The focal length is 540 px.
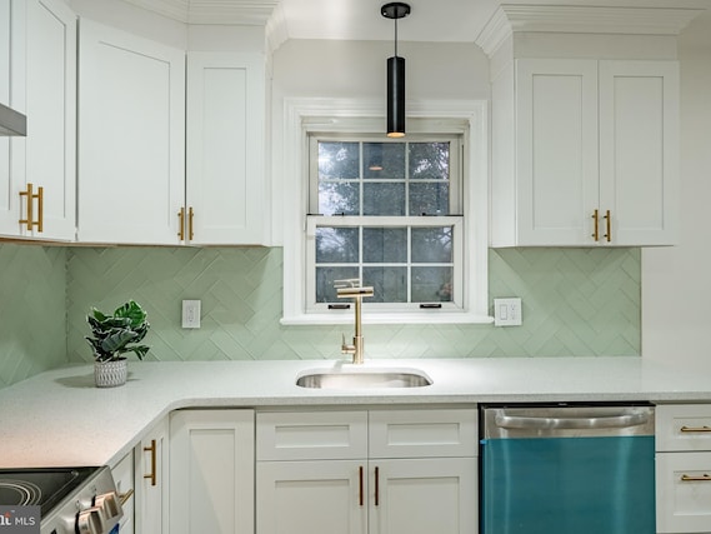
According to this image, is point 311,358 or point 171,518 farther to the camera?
point 311,358

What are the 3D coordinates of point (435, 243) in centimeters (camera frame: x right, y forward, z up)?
(41, 277, 12)

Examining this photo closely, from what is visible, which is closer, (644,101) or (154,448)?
(154,448)

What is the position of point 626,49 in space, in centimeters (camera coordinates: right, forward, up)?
(117, 234, 94)

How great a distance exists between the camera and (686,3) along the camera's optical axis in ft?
7.31

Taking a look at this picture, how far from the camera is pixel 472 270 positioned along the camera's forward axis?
268cm

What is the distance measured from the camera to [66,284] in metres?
2.47

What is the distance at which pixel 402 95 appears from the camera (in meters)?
2.41

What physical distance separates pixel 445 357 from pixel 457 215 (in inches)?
28.1

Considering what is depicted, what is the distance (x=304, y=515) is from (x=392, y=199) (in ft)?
5.02

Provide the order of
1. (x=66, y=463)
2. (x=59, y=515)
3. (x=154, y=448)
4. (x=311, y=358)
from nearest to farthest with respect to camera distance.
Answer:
(x=59, y=515)
(x=66, y=463)
(x=154, y=448)
(x=311, y=358)

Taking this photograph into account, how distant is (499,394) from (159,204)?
1468 mm

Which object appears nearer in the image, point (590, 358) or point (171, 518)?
point (171, 518)

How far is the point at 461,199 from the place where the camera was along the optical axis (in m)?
2.77

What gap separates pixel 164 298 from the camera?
8.24ft

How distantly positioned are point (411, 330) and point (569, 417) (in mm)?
851

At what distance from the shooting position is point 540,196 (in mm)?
2315

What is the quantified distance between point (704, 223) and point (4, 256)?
3.11 meters

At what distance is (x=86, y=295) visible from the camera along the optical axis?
8.14 feet

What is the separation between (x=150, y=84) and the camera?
6.83ft

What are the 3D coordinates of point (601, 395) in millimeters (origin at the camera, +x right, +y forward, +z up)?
(879, 1932, -459)

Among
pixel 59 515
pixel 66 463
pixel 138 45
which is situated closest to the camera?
pixel 59 515

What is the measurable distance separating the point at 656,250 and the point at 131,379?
8.15 ft
